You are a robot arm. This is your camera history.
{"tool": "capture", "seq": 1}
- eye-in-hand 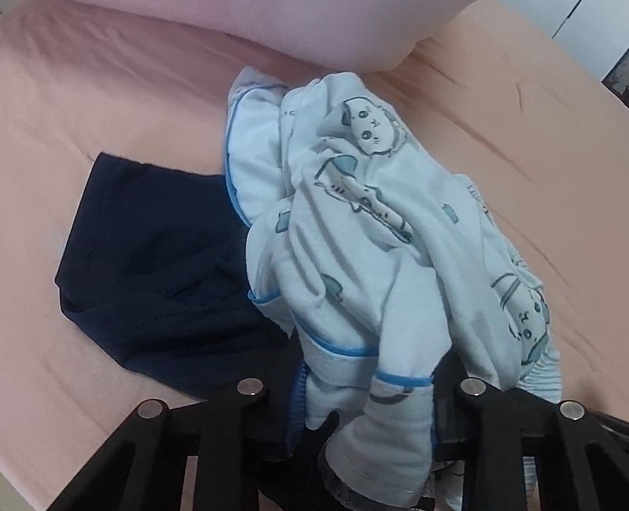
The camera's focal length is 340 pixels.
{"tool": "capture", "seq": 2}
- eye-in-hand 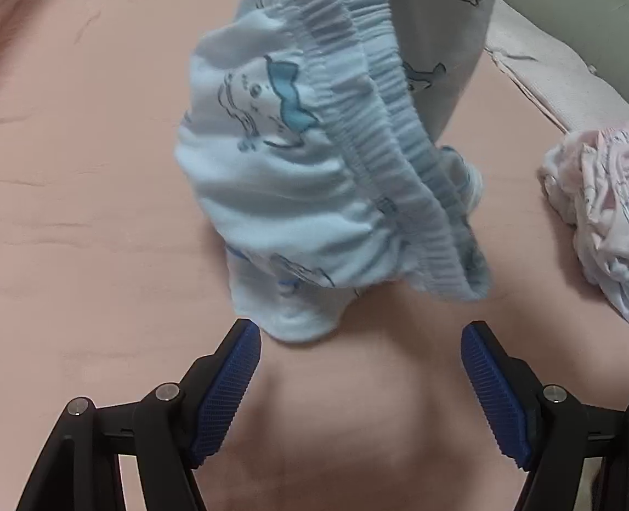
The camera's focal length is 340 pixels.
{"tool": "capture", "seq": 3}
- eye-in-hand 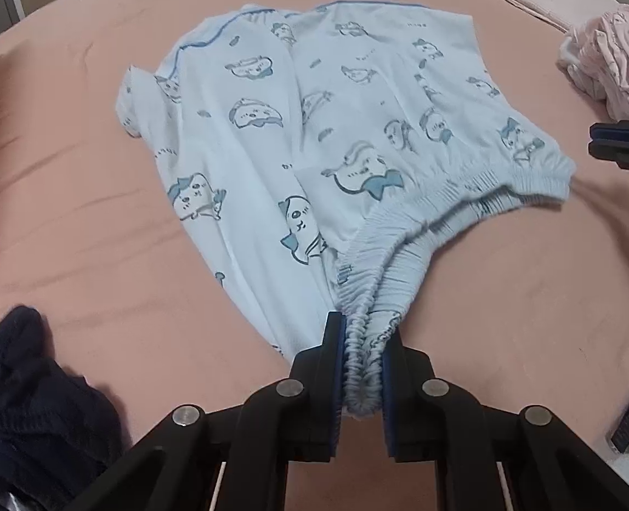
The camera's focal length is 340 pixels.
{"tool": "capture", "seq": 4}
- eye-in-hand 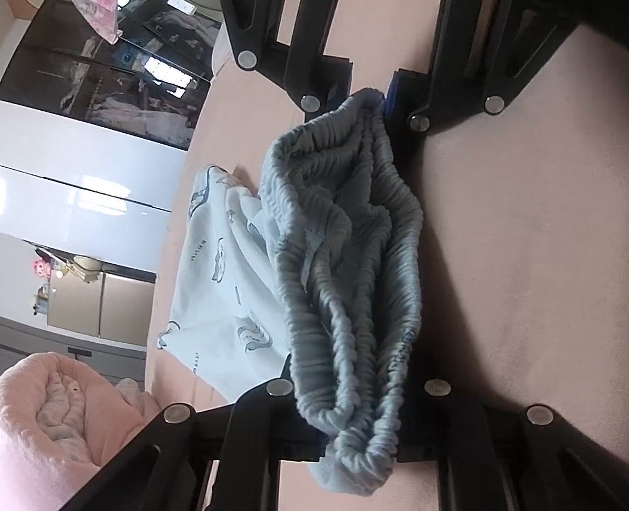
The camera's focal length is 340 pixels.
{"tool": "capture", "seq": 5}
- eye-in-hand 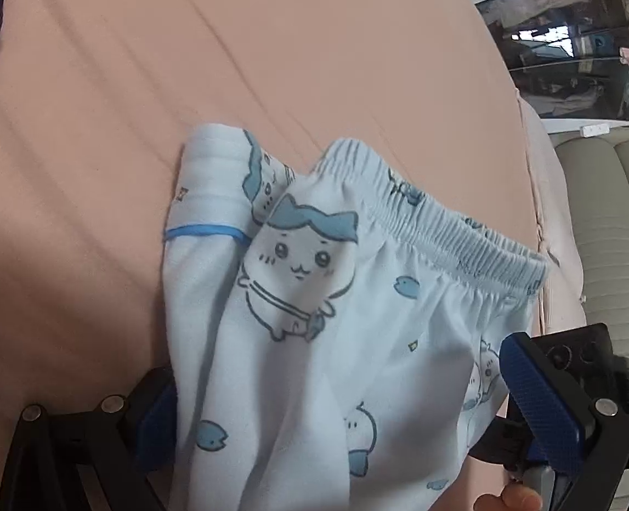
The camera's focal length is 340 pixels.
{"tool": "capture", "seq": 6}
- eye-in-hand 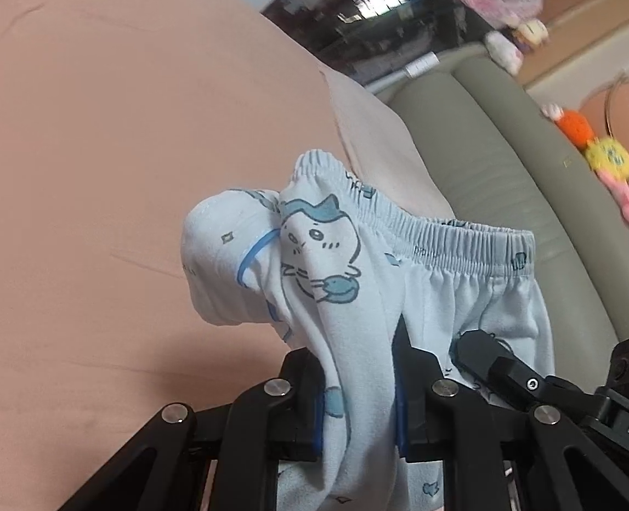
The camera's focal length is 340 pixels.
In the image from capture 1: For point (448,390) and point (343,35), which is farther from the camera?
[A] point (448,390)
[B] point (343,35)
B

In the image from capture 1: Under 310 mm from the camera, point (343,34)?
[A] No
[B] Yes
B

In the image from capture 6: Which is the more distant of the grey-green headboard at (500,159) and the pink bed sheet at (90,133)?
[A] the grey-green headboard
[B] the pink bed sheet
A

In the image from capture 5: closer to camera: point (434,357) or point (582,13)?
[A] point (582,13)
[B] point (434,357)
B

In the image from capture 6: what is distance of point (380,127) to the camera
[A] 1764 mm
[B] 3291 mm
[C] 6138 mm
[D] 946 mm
D

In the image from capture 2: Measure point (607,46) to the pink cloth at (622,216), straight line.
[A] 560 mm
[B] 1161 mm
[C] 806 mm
C

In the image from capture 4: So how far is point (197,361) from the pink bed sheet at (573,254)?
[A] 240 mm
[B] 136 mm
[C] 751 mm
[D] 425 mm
A

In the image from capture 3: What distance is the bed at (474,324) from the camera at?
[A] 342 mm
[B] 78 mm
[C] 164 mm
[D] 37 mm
C

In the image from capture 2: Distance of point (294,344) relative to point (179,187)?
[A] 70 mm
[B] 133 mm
B

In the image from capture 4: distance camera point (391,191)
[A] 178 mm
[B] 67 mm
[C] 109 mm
C

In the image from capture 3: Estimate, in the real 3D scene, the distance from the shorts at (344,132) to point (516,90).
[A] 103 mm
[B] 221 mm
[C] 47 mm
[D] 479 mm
B

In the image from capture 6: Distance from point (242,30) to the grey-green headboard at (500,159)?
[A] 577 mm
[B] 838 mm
B

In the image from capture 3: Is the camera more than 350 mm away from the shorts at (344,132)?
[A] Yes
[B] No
B

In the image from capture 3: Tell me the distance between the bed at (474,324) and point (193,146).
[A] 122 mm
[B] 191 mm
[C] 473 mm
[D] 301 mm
B

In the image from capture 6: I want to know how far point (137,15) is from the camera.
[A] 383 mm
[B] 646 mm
A

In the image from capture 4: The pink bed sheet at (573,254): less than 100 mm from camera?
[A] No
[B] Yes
B

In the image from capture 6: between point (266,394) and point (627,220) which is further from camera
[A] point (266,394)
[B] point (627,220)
B

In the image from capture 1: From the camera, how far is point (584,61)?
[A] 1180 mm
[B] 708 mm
A

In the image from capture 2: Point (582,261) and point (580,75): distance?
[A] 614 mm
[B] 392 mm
A

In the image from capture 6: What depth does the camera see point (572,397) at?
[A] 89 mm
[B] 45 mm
A

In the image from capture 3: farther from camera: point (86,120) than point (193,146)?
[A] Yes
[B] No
A

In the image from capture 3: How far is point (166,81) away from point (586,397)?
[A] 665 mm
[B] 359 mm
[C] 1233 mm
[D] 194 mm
B

